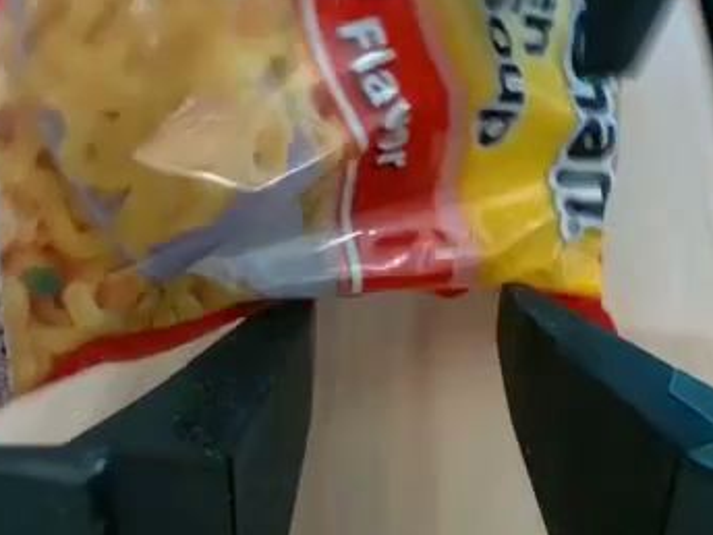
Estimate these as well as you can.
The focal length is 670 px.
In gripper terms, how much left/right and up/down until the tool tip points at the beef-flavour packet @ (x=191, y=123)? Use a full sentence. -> Aligning the claw with the beef-flavour packet @ (x=191, y=123) in the tool frame takes 2.9 centimetres left and 3.5 centimetres up.
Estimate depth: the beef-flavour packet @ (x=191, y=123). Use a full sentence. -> The camera's distance to the beef-flavour packet @ (x=191, y=123) comes out to 8.4 centimetres.
